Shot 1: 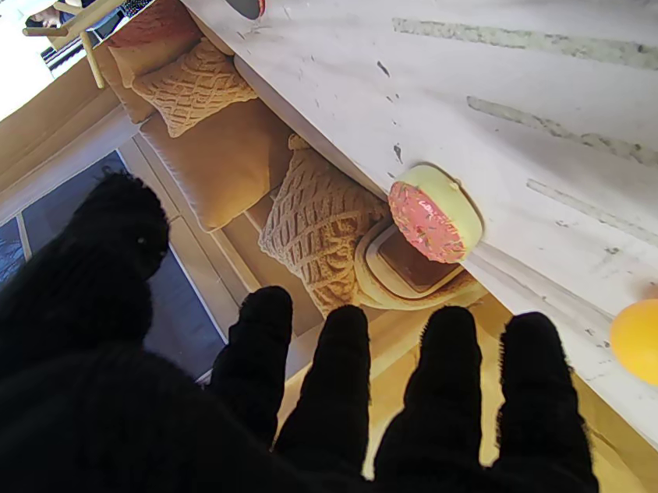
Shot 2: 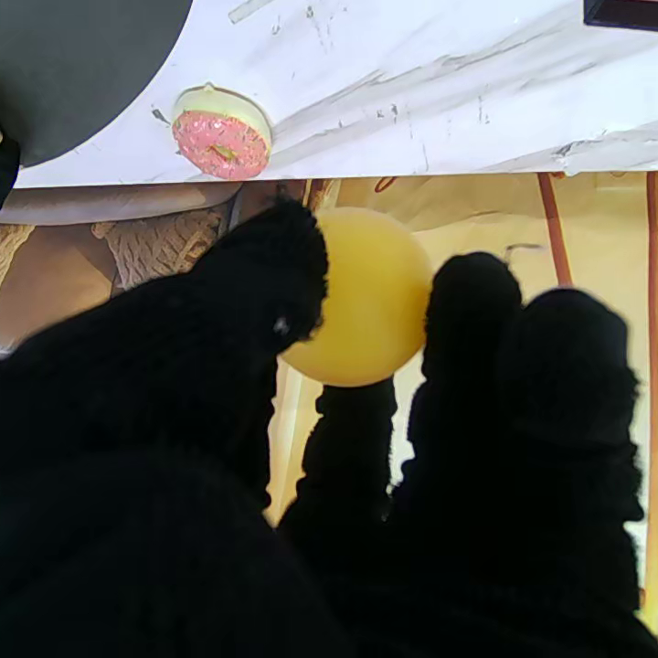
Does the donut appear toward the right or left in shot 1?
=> right
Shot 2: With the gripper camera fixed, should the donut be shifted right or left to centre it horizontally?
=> right
